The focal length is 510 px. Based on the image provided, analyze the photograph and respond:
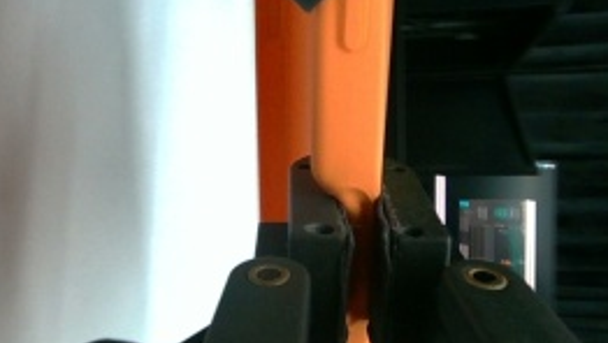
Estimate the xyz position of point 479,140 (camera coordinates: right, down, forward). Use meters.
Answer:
(0.504, -0.091, 1.453)

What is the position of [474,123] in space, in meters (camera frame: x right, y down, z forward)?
(0.496, -0.139, 1.470)

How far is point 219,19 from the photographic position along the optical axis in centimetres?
28.3

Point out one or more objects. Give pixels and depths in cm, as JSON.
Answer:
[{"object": "orange phone case", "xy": [328, 98], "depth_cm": 8.1}]

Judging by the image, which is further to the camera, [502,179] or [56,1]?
[502,179]

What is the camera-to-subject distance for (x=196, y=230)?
250 millimetres

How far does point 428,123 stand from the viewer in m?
1.48

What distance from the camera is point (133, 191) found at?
0.19 meters

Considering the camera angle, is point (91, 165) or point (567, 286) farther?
point (567, 286)

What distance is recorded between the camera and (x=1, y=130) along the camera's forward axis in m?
0.13

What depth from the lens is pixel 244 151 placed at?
327 millimetres

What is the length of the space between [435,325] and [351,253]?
17mm

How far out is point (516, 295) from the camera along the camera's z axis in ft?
0.22

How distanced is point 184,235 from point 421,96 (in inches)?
53.64

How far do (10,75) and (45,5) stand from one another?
0.03 metres

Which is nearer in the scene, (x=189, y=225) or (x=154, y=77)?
(x=154, y=77)

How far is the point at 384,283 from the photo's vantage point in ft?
0.26

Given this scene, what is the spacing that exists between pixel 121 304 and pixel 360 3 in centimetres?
15.2
